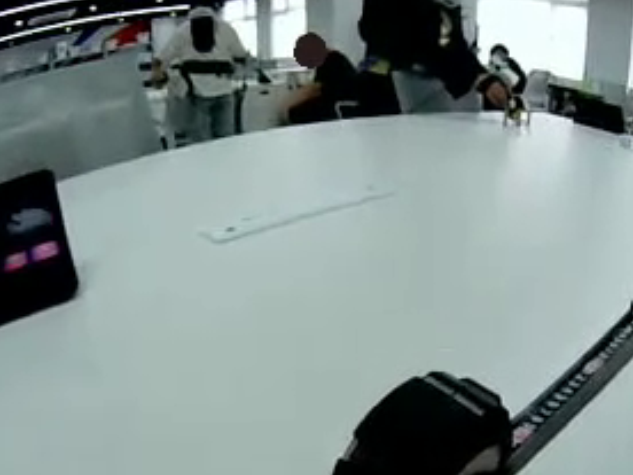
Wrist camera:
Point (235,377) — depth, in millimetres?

Around 324 millimetres.

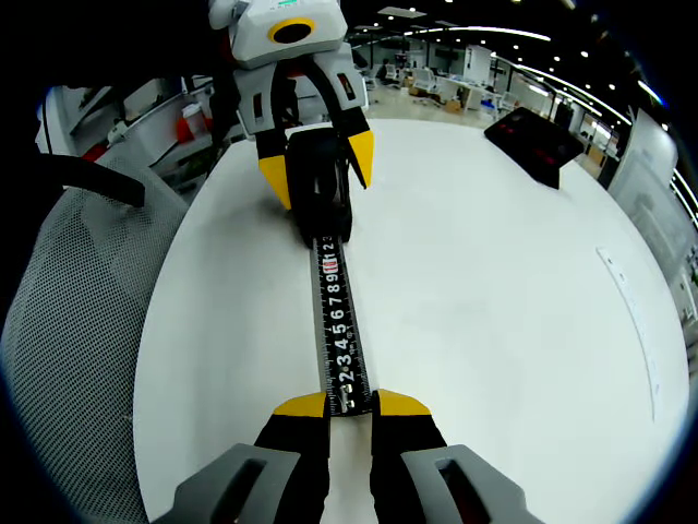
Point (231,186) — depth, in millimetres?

Around 284 millimetres.

